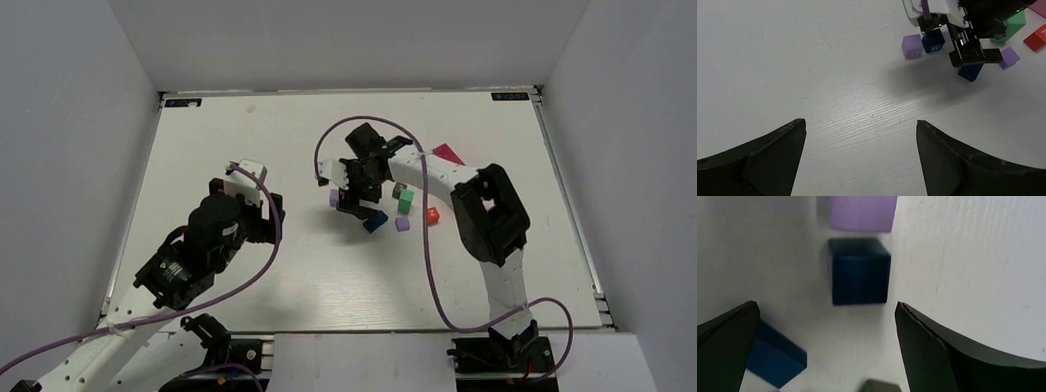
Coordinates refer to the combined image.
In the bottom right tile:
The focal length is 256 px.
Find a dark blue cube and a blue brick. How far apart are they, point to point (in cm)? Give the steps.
Dark blue cube: at (859, 271), depth ≈ 12.8 cm
Blue brick: at (775, 357), depth ≈ 16.6 cm
Difference across the image ≈ 7.5 cm
Depth difference = 16.6 - 12.8 = 3.8 cm
Distance = sqrt(difference across the image^2 + depth difference^2) = sqrt(7.5^2 + 3.8^2) = 8.4 cm
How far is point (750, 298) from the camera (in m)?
0.161
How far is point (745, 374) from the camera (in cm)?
18.8
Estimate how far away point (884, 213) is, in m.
0.117
